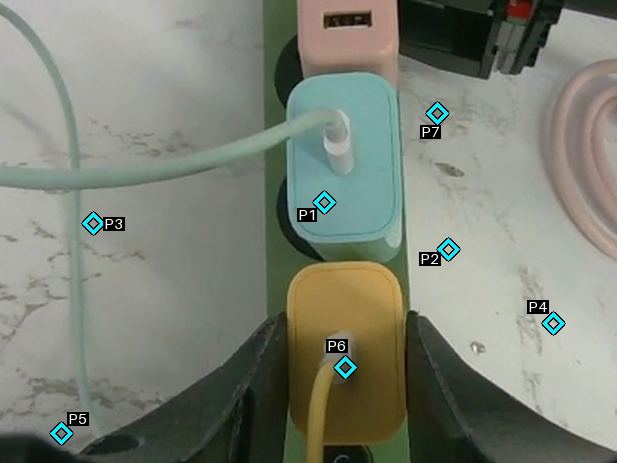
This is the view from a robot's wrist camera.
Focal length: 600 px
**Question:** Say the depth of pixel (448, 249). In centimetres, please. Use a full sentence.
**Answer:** From the viewpoint of this photo, pixel (448, 249) is 25.7 cm away.

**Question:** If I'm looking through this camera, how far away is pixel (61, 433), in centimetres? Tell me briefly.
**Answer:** The distance between the lens and pixel (61, 433) is 19.9 cm.

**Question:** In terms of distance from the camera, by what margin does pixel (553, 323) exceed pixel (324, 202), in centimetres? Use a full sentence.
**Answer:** Along the optical axis, pixel (553, 323) lies beyond pixel (324, 202) by 11.6 cm.

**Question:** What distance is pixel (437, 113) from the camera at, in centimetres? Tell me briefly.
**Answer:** Pixel (437, 113) is at a depth of 27.8 cm.

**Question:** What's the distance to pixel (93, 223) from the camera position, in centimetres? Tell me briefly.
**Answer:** The camera's distance to pixel (93, 223) comes out to 22.4 cm.

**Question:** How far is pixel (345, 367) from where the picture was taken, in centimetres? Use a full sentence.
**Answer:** Relative to the camera, pixel (345, 367) sits at a depth of 12.8 cm.

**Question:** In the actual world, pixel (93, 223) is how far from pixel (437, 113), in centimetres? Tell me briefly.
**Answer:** From pixel (93, 223) to pixel (437, 113) it is 15.7 cm.

